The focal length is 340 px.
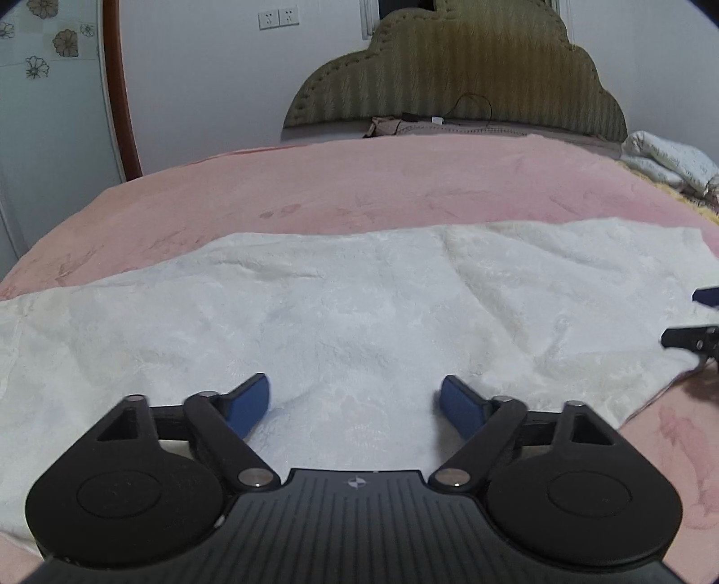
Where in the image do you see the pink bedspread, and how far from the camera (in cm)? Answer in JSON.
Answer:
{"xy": [382, 189], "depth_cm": 38.9}

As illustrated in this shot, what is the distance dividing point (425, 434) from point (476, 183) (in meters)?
0.375

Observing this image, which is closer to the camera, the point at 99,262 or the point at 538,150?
the point at 99,262

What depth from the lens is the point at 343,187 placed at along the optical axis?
0.401 m

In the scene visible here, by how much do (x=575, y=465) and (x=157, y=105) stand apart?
177.6 cm

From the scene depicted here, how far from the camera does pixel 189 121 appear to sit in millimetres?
1261

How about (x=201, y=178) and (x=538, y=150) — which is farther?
(x=538, y=150)

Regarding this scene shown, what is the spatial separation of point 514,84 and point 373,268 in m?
1.548

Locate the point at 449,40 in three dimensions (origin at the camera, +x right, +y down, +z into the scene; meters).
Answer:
(0.411, -1.125, 1.078)

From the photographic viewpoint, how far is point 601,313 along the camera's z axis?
0.178 metres

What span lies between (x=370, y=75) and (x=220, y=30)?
723 millimetres

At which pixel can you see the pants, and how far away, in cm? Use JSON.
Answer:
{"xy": [360, 315], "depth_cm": 18.5}

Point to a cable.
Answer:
(468,103)

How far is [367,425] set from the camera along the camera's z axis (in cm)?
13.4

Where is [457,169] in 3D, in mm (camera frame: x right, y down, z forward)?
(155, -197, 460)

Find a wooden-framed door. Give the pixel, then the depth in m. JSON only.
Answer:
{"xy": [122, 90], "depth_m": 1.074}

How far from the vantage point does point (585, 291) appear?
196mm

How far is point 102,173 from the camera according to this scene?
109.2 centimetres

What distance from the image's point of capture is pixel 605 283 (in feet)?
0.675

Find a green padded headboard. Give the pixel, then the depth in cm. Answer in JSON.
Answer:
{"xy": [454, 72], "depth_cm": 116.3}

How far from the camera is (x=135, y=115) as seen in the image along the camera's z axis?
1.185 m

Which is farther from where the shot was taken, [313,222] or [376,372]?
[313,222]
